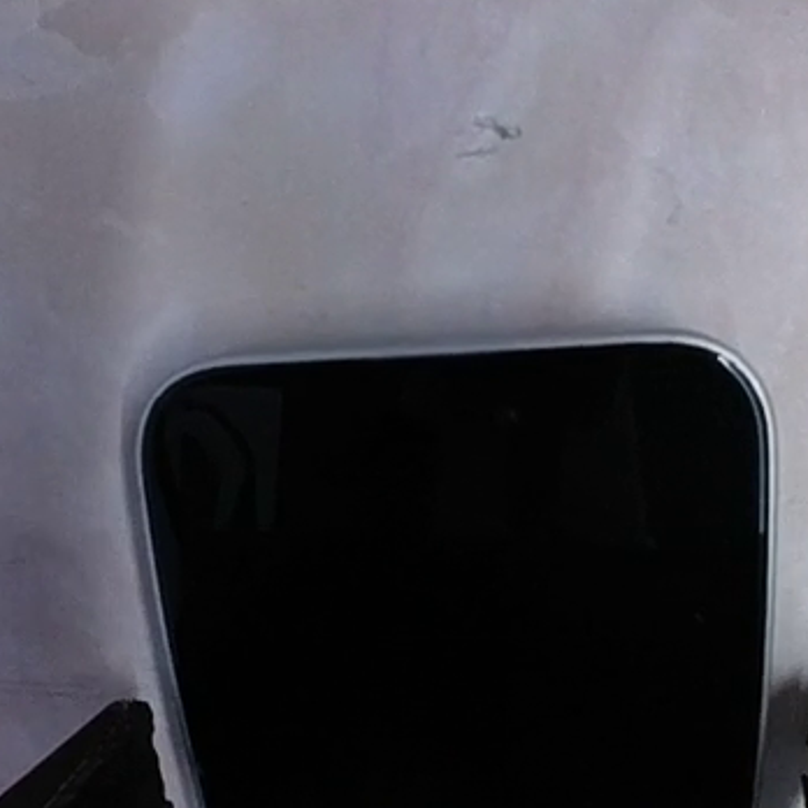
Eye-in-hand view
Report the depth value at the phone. 90 mm
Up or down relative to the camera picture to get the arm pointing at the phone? up
